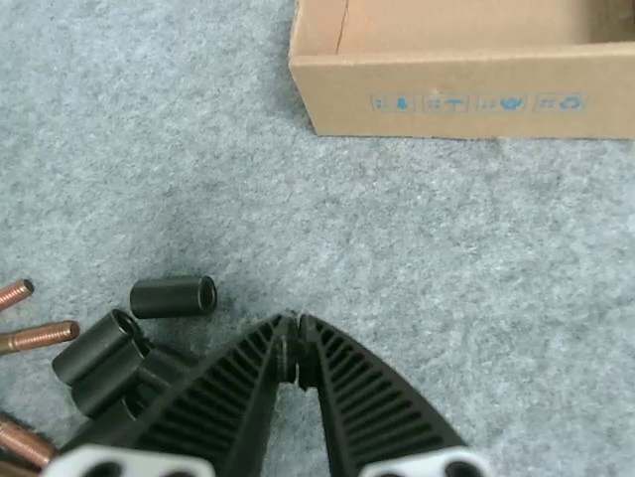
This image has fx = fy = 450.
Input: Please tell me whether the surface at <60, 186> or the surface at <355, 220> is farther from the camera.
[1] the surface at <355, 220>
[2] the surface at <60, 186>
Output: [2] the surface at <60, 186>
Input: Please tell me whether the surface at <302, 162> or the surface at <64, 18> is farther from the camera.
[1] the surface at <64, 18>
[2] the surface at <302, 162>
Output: [1] the surface at <64, 18>
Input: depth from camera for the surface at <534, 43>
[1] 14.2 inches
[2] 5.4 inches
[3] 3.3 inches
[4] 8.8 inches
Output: [4] 8.8 inches
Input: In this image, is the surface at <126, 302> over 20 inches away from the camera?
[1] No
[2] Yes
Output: [1] No
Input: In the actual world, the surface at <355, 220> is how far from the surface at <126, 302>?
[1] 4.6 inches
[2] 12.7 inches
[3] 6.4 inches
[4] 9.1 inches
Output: [1] 4.6 inches
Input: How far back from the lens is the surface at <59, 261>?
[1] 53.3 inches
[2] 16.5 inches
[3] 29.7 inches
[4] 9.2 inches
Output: [4] 9.2 inches
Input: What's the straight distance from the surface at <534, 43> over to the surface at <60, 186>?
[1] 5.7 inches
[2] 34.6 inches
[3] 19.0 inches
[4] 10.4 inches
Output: [4] 10.4 inches
